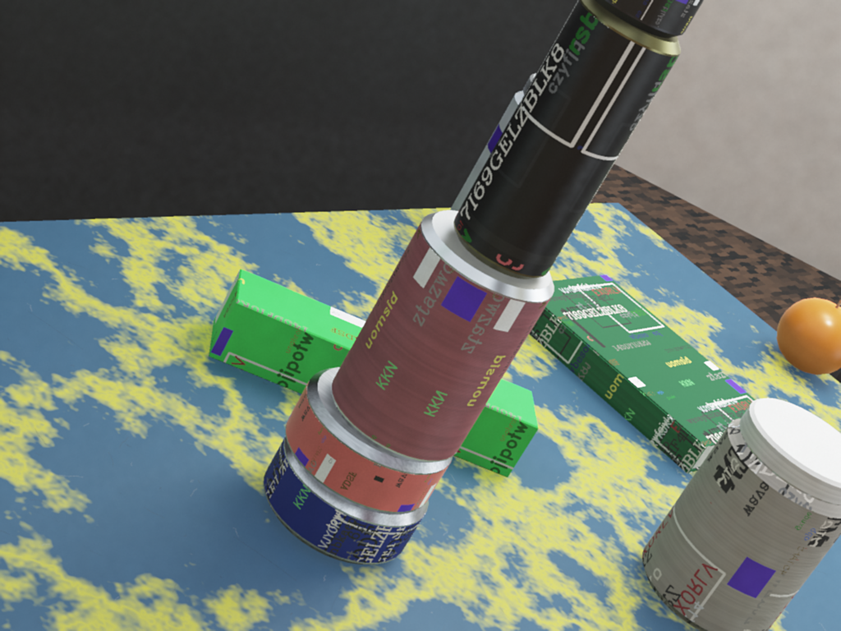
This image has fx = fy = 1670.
From where the picture was taken, the can at [434, 346] is about 806 millimetres away.
The distance separating the jar at [750, 521] and the book at [640, 367] is roughly 268 millimetres.
The distance between the lens and the spot at pixel [777, 594] is 968 millimetres.
Seen from the camera, of the book at [640, 367] and the jar at [750, 521] the further one is the book.
The camera sees the spot at pixel [703, 449] at a depth of 1143 millimetres.
